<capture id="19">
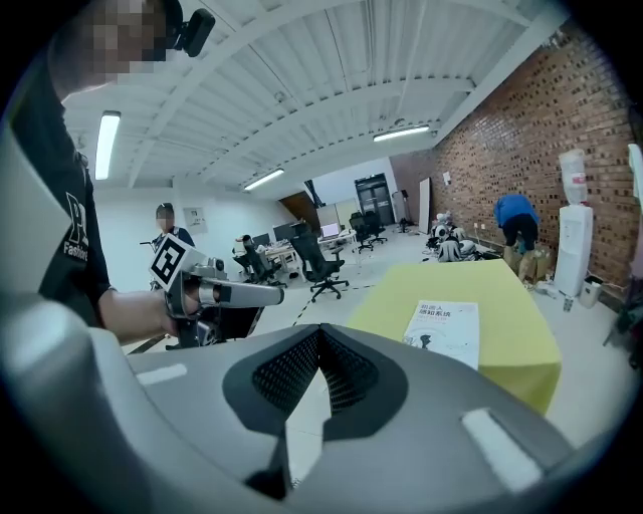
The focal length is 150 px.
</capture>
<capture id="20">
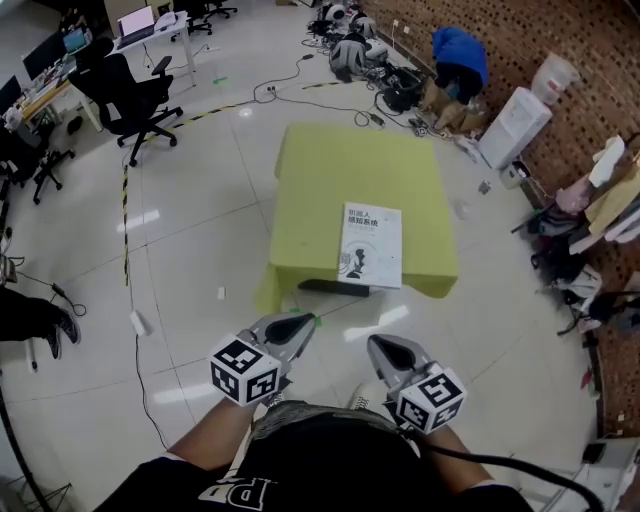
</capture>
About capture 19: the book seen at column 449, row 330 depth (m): 0.29
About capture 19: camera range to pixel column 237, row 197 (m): 4.01
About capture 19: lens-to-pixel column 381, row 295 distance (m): 0.58
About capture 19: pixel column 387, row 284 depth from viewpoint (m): 0.66
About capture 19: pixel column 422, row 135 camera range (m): 2.91
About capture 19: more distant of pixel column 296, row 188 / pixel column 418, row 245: pixel column 296, row 188
